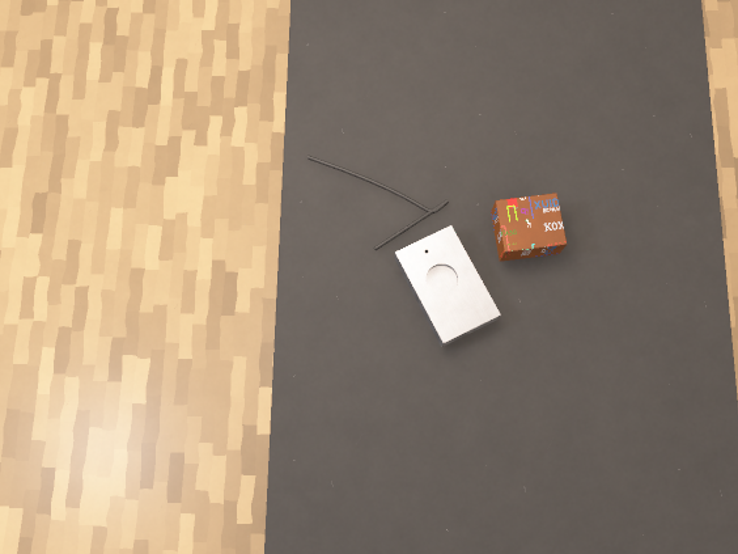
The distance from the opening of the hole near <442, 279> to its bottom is 0.9 centimetres.
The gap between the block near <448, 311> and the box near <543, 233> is 4.0 centimetres.
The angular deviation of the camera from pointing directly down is 16 deg.
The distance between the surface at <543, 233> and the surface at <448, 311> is 15.9 centimetres.
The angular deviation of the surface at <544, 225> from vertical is 90 deg.
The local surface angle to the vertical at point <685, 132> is 90 deg.
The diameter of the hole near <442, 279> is 4.2 centimetres.
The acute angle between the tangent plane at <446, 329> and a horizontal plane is 1 deg.
